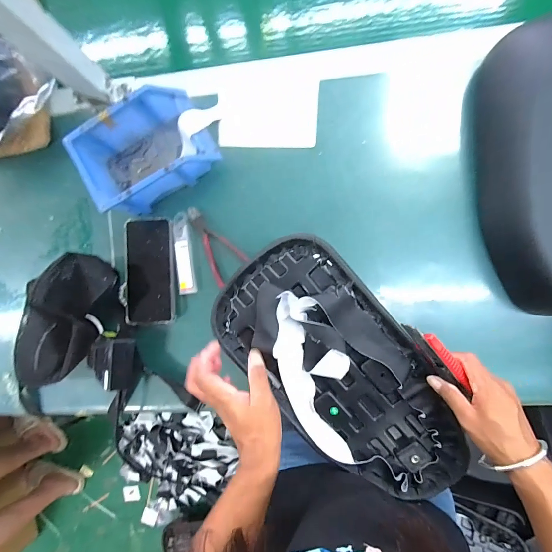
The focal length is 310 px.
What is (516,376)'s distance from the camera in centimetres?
42.2

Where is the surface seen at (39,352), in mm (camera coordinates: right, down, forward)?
(-363, 120, 483)

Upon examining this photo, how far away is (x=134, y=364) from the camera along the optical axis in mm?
469

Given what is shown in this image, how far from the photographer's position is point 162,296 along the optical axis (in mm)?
494

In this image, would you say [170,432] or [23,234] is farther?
[170,432]

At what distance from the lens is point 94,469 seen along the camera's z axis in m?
1.40

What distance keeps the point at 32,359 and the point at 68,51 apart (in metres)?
0.44

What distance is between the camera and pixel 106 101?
0.52 m

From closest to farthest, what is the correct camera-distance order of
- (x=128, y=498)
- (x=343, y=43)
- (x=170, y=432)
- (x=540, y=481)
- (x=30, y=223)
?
(x=540, y=481) < (x=343, y=43) < (x=30, y=223) < (x=170, y=432) < (x=128, y=498)

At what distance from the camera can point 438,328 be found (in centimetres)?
44.1

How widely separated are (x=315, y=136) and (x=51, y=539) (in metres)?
2.10

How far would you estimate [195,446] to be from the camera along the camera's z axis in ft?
2.82

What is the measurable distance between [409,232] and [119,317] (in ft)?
1.60

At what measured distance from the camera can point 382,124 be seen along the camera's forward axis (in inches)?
18.23

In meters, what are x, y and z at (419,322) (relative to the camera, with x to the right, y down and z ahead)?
(0.216, 0.071, 0.449)

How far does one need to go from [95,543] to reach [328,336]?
6.107 ft

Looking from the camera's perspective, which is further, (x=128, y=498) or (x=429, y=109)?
(x=128, y=498)

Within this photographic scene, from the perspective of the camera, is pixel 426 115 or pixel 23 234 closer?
pixel 426 115

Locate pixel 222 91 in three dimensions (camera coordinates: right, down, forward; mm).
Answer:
(-82, -288, 516)

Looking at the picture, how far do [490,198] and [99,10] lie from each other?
0.89m

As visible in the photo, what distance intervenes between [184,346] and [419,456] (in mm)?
380

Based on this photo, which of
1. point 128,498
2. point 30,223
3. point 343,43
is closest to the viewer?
point 343,43

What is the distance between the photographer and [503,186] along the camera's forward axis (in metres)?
0.41
